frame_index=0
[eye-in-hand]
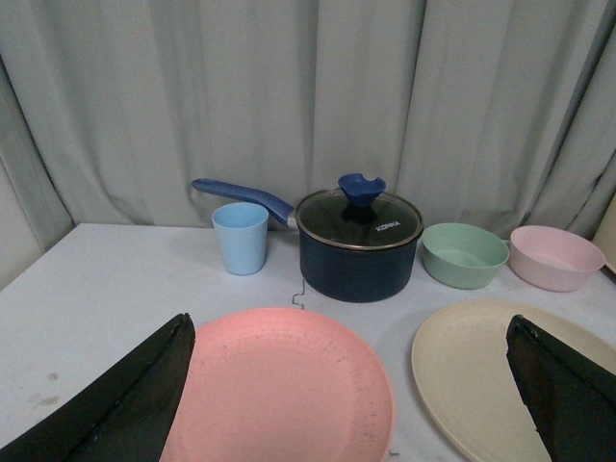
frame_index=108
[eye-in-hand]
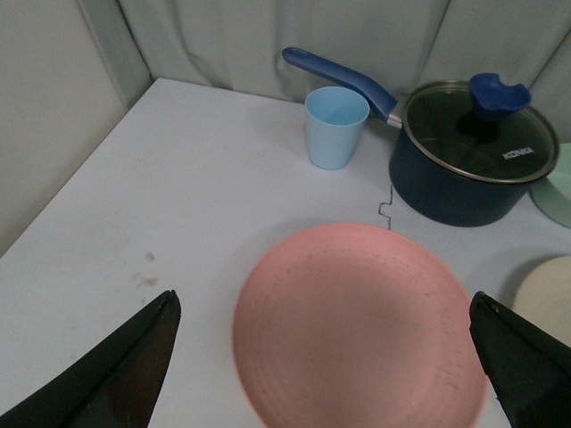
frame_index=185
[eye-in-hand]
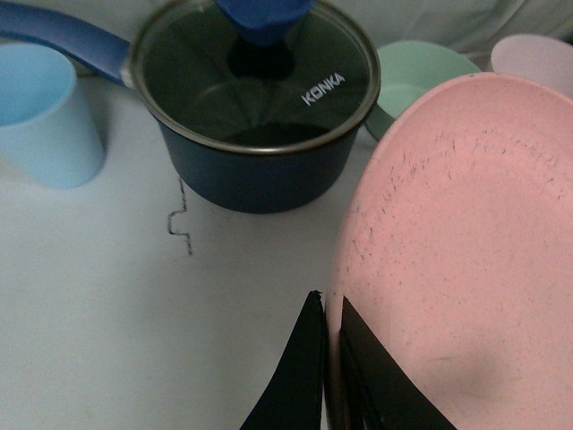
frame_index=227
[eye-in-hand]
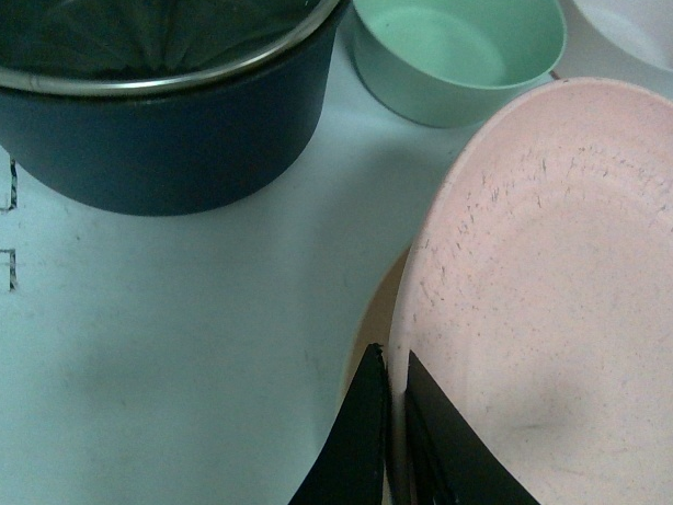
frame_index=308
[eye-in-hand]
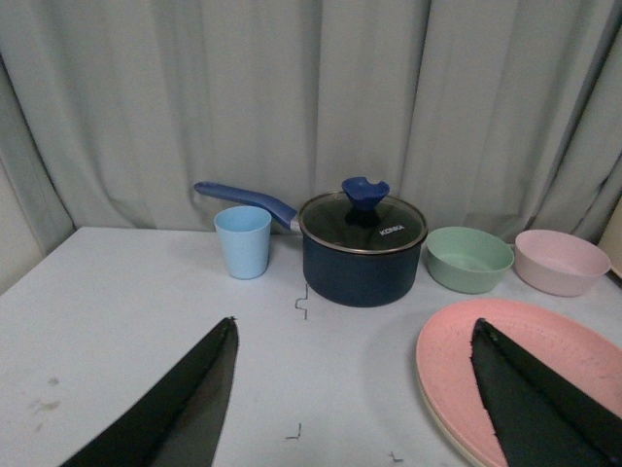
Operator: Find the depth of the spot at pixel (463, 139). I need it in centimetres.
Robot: about 52.9 cm
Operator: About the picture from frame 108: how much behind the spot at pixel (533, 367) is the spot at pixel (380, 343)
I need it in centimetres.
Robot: about 25.8 cm
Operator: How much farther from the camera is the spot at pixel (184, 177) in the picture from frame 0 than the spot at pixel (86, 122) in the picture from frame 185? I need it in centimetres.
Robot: 33.3 cm
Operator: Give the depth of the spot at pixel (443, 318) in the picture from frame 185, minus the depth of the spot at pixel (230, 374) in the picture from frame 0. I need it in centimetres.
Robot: -26.7 cm
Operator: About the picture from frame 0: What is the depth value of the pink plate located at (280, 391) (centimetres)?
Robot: about 38.1 cm
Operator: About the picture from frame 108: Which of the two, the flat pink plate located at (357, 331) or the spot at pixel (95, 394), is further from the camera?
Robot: the flat pink plate located at (357, 331)
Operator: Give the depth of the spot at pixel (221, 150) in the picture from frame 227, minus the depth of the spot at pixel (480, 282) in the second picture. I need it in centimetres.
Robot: -22.0 cm
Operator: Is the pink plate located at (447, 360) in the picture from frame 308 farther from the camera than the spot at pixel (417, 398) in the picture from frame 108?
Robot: yes
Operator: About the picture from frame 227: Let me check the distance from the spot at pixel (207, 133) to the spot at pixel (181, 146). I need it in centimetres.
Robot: about 1.0 cm
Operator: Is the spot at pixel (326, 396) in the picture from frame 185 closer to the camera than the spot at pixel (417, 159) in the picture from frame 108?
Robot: yes
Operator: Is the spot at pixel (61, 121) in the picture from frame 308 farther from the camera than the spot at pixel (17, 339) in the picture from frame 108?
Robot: yes
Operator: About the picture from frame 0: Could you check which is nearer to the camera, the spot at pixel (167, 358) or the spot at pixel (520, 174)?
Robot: the spot at pixel (167, 358)
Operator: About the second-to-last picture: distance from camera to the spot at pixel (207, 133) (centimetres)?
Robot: about 15.0 cm
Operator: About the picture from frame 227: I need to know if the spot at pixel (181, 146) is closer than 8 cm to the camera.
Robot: no
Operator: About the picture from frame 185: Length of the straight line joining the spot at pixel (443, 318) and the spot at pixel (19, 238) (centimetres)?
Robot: about 29.1 cm
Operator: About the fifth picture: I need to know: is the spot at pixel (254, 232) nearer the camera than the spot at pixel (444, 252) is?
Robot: yes
